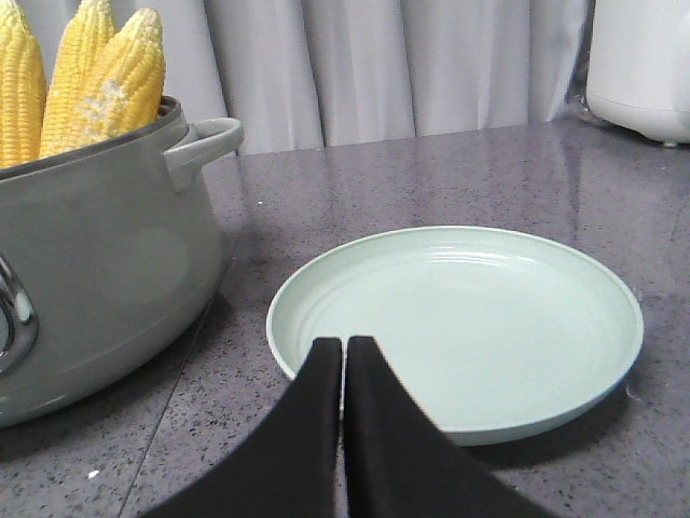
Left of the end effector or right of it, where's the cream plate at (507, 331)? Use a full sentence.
Relative to my fingers, the cream plate at (507, 331) is on my right.
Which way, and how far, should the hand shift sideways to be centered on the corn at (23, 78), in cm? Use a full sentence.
Relative to the jaws, the side-to-side position of the corn at (23, 78) is 22.4 cm left.
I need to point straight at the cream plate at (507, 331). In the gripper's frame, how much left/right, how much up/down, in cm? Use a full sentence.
The in-plane displacement from the gripper axis to the cream plate at (507, 331) amounts to 9.3 cm right and 8.4 cm down.
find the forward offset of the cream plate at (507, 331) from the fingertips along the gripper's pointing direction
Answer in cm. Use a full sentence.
Ignoring sideways offset, the cream plate at (507, 331) is ahead of the fingertips along the approach axis by 16.3 cm.
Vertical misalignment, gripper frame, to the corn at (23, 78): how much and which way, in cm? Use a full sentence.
To bring the jaws onto the corn at (23, 78) vertically in the wrist view, the gripper should travel 4.3 cm up.
